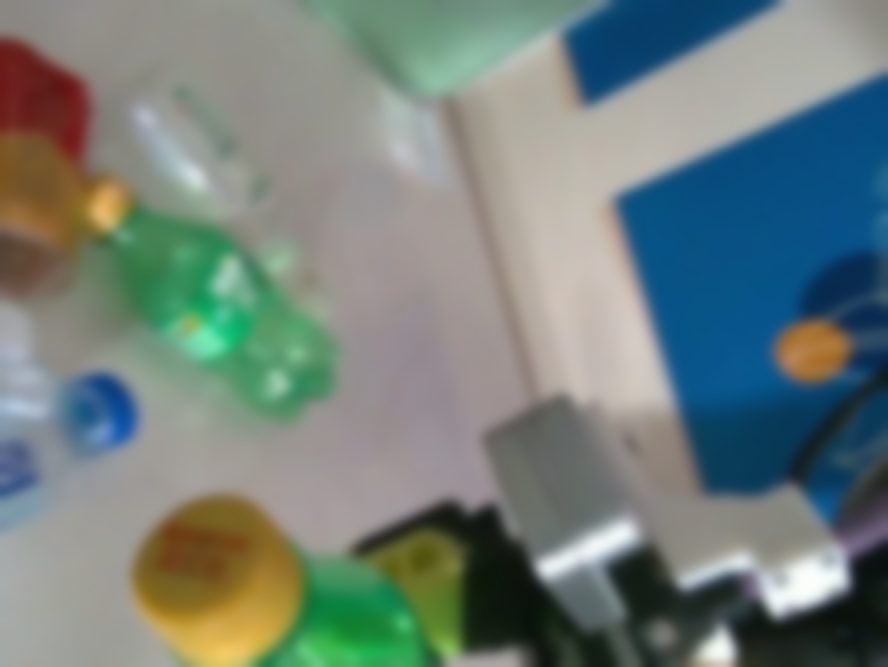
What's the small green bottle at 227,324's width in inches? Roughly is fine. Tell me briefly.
Something like 2 in.
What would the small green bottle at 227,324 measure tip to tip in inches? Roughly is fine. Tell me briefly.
Roughly 6 in at its longest.
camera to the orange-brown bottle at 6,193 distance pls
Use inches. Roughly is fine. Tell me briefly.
Looks like 11 in.
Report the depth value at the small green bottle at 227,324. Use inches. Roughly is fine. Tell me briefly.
It's roughly 14 in from the lens.
